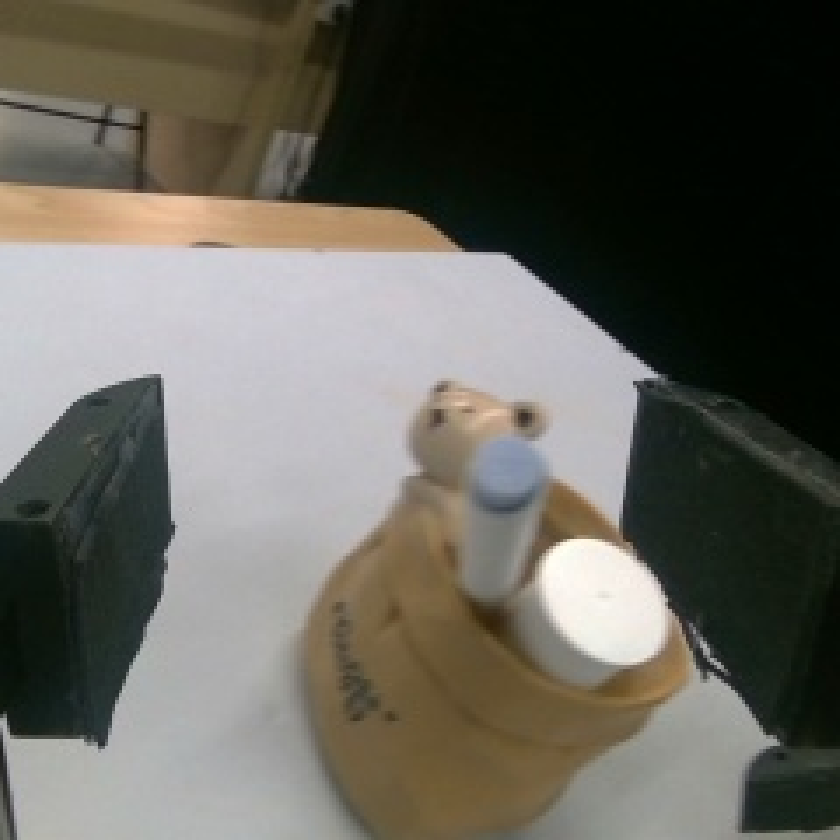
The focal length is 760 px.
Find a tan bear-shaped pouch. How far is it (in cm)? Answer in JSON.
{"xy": [460, 740], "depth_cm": 16.7}
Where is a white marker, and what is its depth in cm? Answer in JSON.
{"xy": [509, 470], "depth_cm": 11.4}
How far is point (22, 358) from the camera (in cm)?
29.3
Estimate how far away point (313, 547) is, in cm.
27.1
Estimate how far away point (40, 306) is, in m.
0.323
